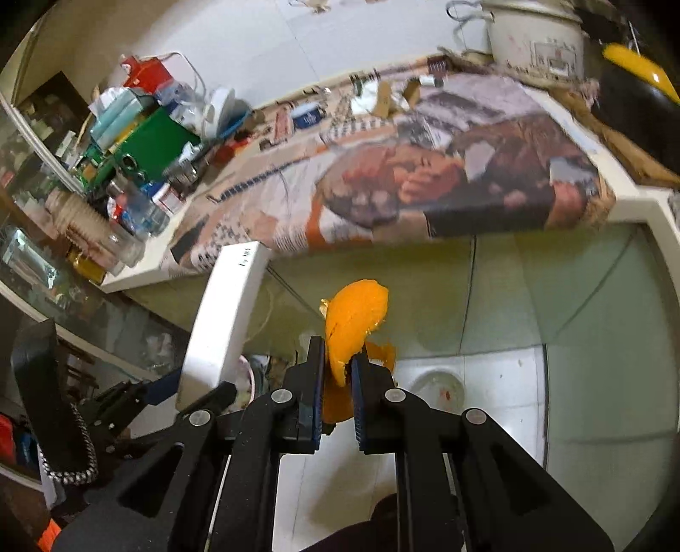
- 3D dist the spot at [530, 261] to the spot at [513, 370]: 0.618 m
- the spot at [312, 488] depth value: 0.761 m
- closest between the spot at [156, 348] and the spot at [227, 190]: the spot at [227, 190]
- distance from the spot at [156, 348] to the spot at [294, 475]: 0.841 m
